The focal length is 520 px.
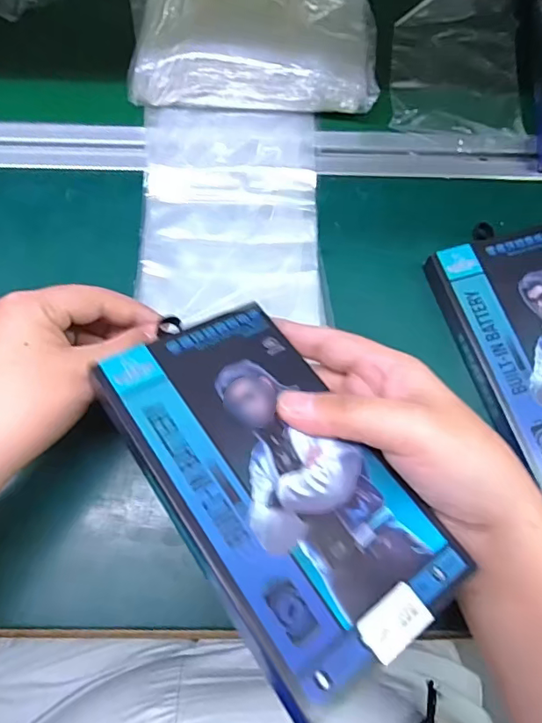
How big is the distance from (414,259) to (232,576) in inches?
10.04

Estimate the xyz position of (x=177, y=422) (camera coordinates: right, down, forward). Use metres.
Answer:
(-0.041, 0.026, 0.228)

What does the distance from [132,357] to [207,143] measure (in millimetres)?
208

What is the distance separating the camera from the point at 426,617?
0.674 feet

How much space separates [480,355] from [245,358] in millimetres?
157

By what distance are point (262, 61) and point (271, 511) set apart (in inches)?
11.85

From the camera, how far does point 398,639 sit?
0.200m

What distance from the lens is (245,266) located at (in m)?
0.345

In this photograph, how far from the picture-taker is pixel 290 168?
1.228 feet

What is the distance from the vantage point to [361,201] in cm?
37.7

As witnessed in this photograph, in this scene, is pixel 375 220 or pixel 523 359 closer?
pixel 523 359

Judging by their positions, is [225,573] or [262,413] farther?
[262,413]

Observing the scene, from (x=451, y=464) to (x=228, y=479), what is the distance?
90mm

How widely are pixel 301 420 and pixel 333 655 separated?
92mm

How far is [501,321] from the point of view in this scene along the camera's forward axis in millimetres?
331

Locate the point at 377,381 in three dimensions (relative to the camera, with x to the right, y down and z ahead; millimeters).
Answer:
(51, 10, 252)

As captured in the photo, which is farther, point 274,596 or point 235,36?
point 235,36

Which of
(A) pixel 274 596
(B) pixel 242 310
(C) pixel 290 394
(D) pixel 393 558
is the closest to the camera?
(A) pixel 274 596

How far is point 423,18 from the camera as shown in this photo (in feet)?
1.455

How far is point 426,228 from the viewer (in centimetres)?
37.8

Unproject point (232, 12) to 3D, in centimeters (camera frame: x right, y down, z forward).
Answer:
(-2.8, -25.6, 37.9)

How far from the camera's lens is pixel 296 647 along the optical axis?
7.38 inches

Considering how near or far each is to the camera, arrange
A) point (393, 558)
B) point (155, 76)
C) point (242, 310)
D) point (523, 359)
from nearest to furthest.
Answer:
point (393, 558), point (242, 310), point (523, 359), point (155, 76)
